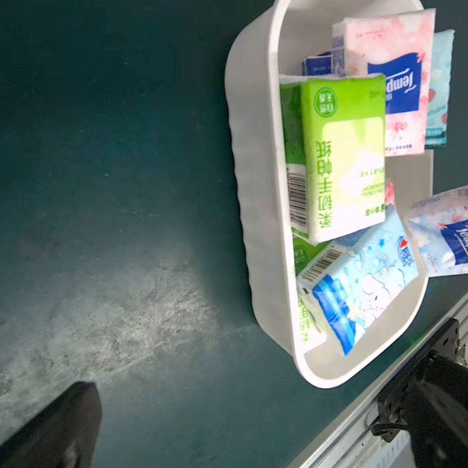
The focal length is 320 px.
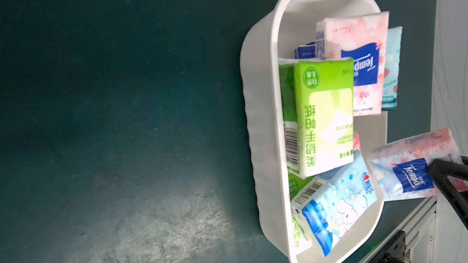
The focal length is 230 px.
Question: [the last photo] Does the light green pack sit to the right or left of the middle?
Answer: right

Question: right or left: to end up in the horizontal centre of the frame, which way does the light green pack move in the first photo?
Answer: left

